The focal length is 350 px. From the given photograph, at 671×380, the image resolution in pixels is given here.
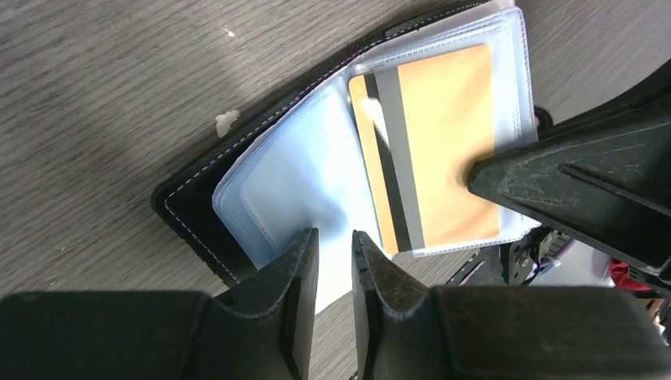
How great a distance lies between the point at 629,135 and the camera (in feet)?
0.423

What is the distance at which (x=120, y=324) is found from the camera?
3.2 cm

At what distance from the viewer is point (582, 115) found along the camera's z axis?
0.494 ft

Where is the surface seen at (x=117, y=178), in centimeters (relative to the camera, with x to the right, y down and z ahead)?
(-6.4, -0.3, 10.3)

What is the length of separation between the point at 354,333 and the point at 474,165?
0.126 metres

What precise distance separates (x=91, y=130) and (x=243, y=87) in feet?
0.146

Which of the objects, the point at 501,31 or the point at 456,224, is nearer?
the point at 501,31

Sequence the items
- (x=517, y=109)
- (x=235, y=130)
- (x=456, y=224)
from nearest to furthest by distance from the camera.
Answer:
(x=235, y=130) < (x=517, y=109) < (x=456, y=224)

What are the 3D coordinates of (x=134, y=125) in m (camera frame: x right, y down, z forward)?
(-0.057, -0.018, 0.100)

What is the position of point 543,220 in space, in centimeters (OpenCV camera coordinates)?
(8.8, 1.3, 14.8)

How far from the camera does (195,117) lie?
0.109 meters

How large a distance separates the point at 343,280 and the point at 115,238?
0.100m

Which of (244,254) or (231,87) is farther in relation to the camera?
(244,254)

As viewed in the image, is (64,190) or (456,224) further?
(456,224)

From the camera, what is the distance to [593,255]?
0.512 m

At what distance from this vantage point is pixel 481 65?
0.435 ft

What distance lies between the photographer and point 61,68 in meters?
0.086

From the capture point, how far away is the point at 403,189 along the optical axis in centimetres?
15.3

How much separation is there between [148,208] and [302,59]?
71 millimetres

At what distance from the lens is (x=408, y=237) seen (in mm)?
163

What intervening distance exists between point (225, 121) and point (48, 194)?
0.171 feet

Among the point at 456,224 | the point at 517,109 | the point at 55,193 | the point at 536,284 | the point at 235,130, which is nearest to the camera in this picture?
the point at 55,193
